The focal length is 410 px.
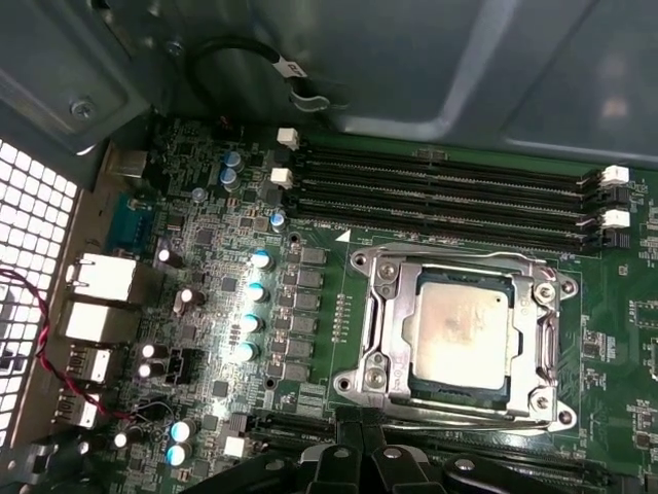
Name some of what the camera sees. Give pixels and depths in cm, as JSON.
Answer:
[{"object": "cpu cover", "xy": [534, 345], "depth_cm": 17.1}, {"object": "green board", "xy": [319, 257], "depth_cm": 18.3}]

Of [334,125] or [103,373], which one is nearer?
[103,373]

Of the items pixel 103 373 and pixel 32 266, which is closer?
pixel 32 266

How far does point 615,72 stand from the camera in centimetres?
14.1

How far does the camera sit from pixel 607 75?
14.3cm

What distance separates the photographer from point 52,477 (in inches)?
6.28

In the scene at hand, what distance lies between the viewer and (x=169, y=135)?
0.680ft

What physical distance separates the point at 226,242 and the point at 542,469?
16.7 centimetres

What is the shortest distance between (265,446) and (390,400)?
0.055m

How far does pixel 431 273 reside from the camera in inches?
7.22

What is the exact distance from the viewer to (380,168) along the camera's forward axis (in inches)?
7.74

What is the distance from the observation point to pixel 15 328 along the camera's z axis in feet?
0.464

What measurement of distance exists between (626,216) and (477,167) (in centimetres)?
6.5

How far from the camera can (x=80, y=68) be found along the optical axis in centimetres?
12.6

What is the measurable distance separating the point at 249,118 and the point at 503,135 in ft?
0.404

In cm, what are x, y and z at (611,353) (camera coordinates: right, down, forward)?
(12.4, 4.4, 17.6)

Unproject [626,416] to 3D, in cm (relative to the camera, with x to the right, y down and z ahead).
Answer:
(12.6, 6.9, 17.0)

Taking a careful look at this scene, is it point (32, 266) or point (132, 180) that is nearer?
point (32, 266)
